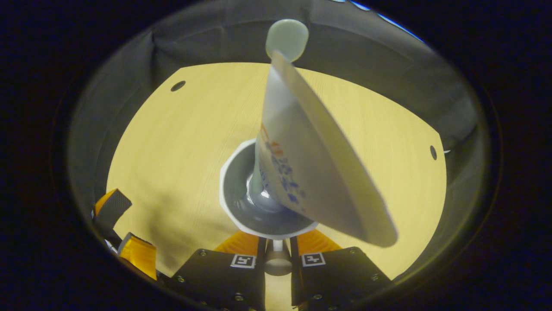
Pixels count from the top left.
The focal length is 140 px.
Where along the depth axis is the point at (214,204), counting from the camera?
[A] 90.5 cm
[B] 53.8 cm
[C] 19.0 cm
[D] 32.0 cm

C

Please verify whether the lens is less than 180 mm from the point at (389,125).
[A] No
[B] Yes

A

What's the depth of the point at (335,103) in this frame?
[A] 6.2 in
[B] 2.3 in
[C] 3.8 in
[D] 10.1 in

D

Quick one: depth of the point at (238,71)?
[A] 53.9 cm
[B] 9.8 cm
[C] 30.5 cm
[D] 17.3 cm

C

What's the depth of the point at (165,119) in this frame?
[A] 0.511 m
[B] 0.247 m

B

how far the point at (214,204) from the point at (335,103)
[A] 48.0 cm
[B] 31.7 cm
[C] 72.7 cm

B

